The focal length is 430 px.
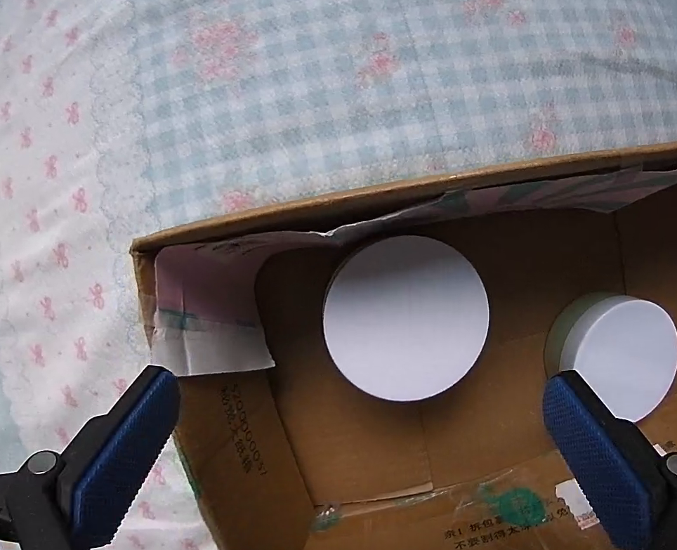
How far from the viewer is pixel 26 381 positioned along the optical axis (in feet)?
0.824

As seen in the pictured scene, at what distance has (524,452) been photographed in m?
0.227

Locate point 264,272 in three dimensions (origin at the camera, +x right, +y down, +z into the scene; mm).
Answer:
(-39, -1, 225)

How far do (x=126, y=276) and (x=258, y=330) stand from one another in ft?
0.312

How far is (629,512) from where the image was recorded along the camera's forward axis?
0.062m

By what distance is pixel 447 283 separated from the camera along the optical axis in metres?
0.172

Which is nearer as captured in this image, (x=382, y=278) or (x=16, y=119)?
(x=382, y=278)

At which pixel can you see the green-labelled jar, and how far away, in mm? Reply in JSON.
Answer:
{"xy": [406, 327], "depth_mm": 173}

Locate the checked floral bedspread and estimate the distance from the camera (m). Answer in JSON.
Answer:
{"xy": [293, 31], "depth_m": 0.220}

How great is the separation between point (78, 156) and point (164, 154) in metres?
0.068

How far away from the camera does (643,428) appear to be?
0.639ft

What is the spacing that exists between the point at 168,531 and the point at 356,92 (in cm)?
31.1

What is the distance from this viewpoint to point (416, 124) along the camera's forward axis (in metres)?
0.219

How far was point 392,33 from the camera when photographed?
21.6 centimetres

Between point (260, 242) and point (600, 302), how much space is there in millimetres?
170

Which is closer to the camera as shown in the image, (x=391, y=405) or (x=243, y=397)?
(x=243, y=397)

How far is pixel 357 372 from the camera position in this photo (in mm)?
174

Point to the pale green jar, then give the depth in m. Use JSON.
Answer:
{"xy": [620, 355], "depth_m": 0.180}

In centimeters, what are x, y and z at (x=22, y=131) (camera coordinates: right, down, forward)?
(-23.2, -9.8, 23.9)

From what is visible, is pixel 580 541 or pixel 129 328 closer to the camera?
pixel 580 541
